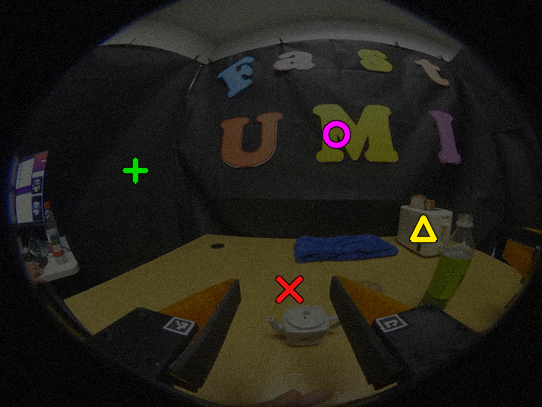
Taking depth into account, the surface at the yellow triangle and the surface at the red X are 43.0 centimeters apart.
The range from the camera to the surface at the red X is 32.8 centimeters.
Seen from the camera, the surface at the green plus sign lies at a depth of 61.8 centimeters.
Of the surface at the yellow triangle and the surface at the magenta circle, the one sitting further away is the surface at the magenta circle.
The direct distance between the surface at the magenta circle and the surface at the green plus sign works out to 85.9 centimeters.
